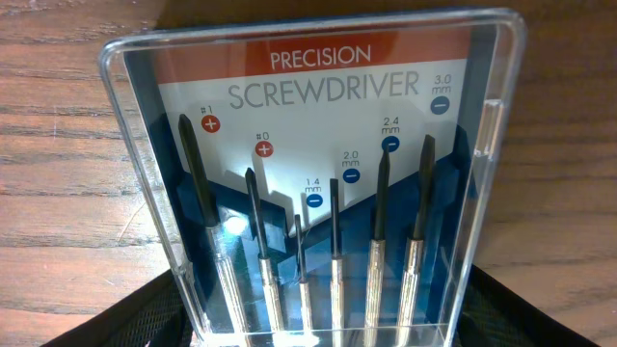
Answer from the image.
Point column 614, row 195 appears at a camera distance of 3 inches.
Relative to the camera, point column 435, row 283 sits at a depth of 3 inches.
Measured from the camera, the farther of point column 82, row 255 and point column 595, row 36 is point column 82, row 255.
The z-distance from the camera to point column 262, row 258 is 3 inches.
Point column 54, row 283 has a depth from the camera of 4 inches.
